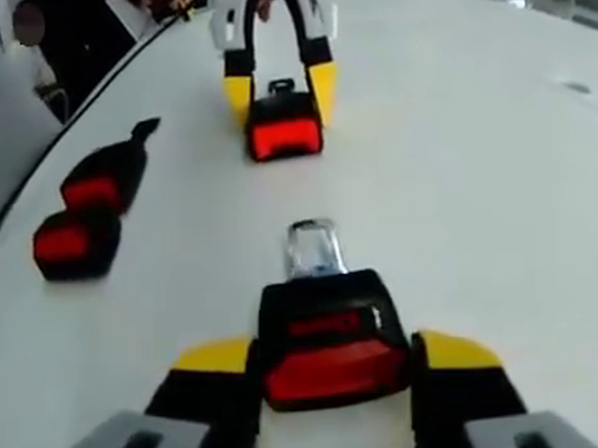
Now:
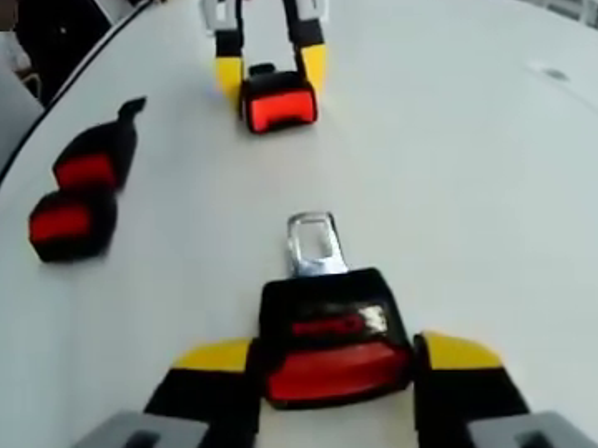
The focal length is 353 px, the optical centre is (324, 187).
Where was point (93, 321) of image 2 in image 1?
[91, 338]
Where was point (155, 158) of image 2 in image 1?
[163, 179]
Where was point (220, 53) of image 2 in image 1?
[229, 73]
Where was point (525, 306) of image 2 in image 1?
[529, 342]
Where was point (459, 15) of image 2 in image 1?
[479, 29]
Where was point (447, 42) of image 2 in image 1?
[466, 57]
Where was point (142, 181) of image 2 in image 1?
[148, 202]
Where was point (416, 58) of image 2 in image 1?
[432, 75]
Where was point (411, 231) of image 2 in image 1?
[411, 260]
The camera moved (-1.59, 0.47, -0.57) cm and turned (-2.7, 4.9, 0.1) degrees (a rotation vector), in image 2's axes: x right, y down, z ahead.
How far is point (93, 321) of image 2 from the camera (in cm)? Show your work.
In image 1: (91, 338)
Lens distortion: too large to triangulate
Estimated depth: about 13.2 cm
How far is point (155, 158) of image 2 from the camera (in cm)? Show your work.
In image 1: (163, 179)
Lens distortion: too large to triangulate
Estimated depth: about 23.3 cm
